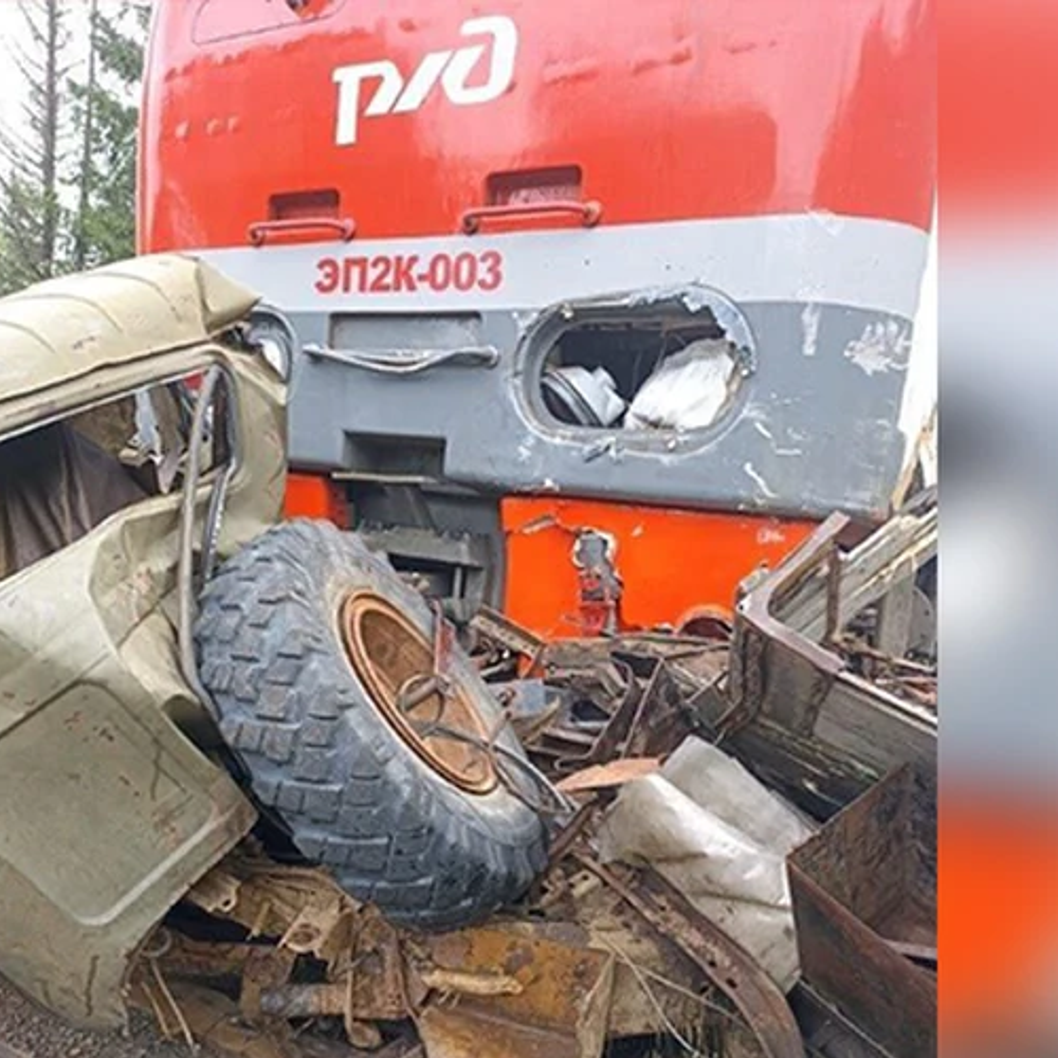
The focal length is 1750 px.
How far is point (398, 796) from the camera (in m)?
4.27
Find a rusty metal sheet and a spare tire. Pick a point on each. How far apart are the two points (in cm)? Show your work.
Rusty metal sheet: at (874, 910), depth ≈ 429.3 cm
Spare tire: at (354, 728), depth ≈ 428.3 cm
Gap in the image plane ≈ 134.9 cm
Depth gap = 429.3 - 428.3 = 1.0 cm
Total distance = √(gap in the image plane² + depth gap²) = √(134.9² + 1.0²) = 134.9 cm
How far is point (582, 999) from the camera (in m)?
4.46
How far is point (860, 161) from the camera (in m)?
6.15
